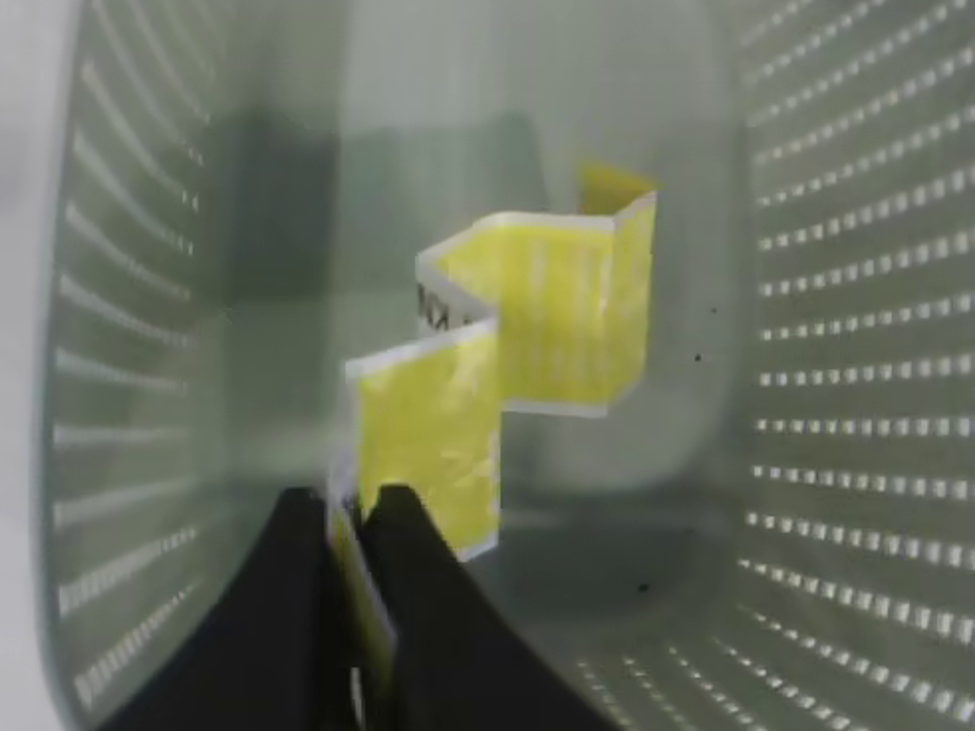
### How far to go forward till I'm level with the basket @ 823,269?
about 118 mm

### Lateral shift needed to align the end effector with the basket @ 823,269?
right 119 mm

